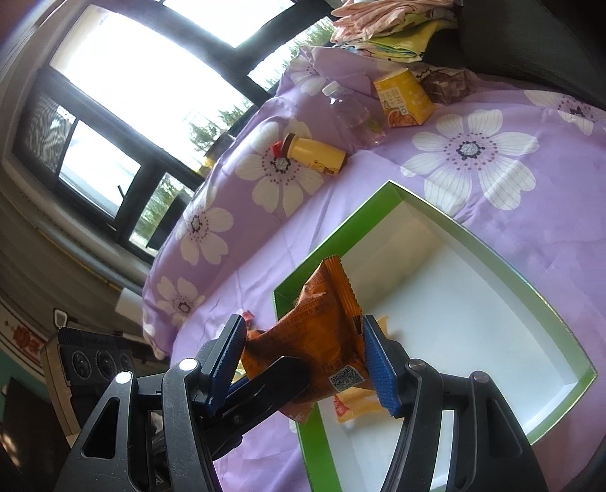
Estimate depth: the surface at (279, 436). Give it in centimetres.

23.9 centimetres

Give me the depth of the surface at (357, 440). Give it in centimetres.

17.4 centimetres

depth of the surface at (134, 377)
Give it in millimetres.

62 millimetres

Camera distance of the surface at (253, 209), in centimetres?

58.5 centimetres

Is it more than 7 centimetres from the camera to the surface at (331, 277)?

yes

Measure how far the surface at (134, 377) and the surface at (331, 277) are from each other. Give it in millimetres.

97 millimetres

